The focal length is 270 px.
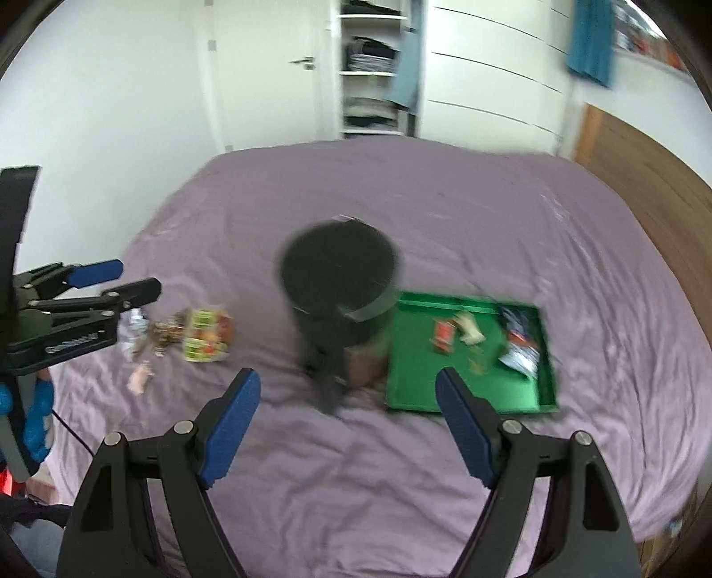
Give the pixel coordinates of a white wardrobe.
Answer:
(490,67)

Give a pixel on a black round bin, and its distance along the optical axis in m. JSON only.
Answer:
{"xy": [341, 289], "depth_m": 0.253}

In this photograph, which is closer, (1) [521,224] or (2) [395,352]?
(2) [395,352]

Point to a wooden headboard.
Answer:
[645, 178]

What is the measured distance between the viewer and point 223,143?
1.804 meters

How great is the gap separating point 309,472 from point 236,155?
4.025 feet

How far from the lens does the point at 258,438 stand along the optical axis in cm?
33.7

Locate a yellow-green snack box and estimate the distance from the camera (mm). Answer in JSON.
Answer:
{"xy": [207, 336], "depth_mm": 396}

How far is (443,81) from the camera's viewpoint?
1.021 metres

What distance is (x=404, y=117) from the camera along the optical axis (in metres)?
1.286

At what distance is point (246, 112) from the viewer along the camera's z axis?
1.642 metres

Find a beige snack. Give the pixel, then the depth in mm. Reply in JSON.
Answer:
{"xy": [471, 331], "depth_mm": 445}

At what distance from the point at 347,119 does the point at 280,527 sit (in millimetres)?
1797

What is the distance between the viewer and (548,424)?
1.064ft

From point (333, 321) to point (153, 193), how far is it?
64.14 inches

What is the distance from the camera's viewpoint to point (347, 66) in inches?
43.50

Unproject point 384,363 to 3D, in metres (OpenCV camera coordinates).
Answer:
(0.053, 0.097, 0.394)

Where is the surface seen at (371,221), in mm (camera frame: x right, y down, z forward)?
(57, -184, 646)

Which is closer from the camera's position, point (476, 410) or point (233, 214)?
point (476, 410)

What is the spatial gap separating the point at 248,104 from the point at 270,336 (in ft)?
6.575

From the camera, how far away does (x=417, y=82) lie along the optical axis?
1063 mm

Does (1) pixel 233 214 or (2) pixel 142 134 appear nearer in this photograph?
(1) pixel 233 214

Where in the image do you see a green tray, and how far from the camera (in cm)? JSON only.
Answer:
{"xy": [418, 383], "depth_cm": 40.9}
